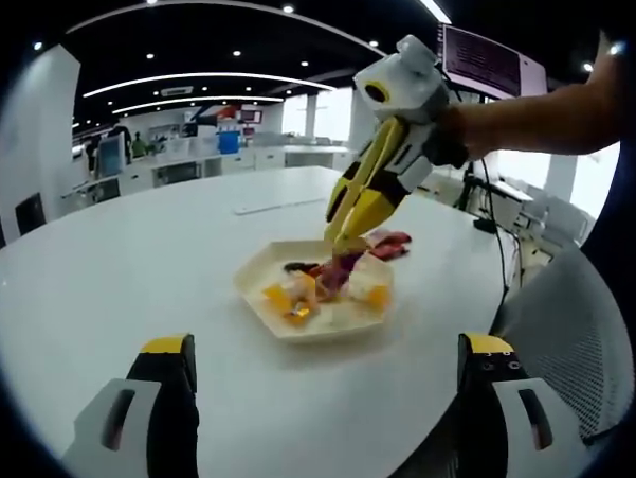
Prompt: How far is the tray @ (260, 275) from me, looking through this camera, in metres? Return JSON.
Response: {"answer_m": 0.310}

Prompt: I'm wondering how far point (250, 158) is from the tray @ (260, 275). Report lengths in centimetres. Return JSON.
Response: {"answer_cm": 241.5}

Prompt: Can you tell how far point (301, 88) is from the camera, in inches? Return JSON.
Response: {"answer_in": 209.4}

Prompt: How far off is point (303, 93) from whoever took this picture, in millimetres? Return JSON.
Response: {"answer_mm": 5345}

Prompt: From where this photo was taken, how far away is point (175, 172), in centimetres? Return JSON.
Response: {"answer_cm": 264.1}

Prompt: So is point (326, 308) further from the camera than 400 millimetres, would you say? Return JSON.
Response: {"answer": false}

